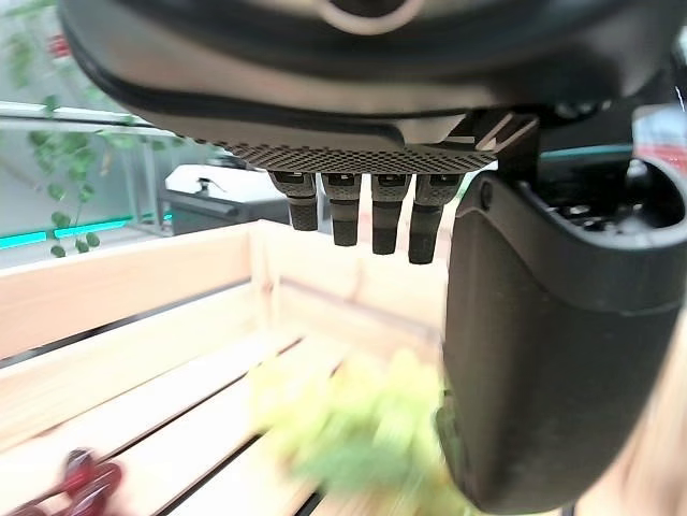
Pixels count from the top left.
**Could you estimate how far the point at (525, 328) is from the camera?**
approx. 6 centimetres

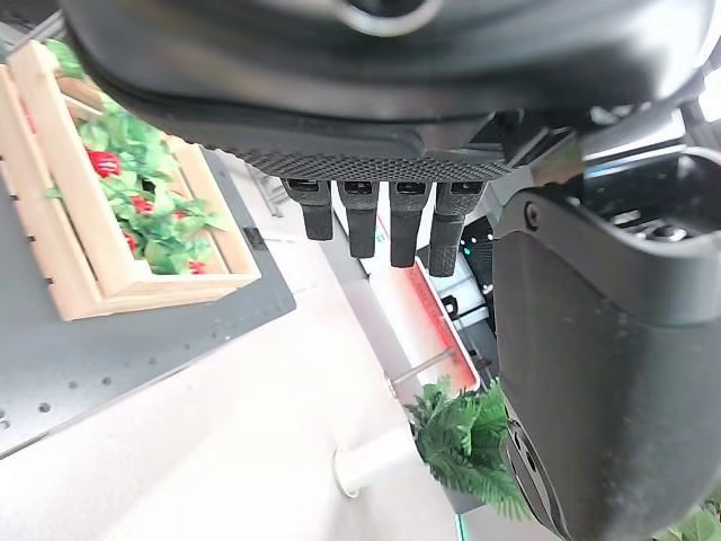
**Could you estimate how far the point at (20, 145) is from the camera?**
approx. 43 centimetres

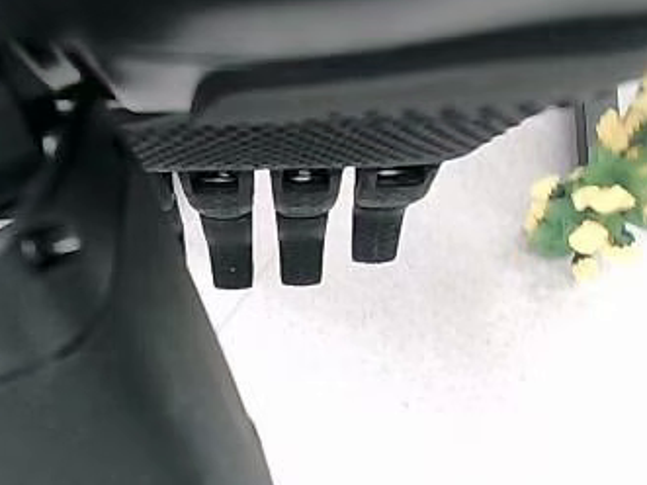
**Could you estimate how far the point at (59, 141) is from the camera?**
approx. 6 centimetres

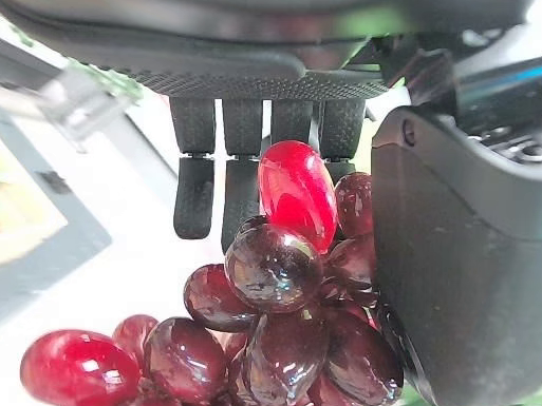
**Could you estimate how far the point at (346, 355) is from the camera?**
approx. 7 centimetres

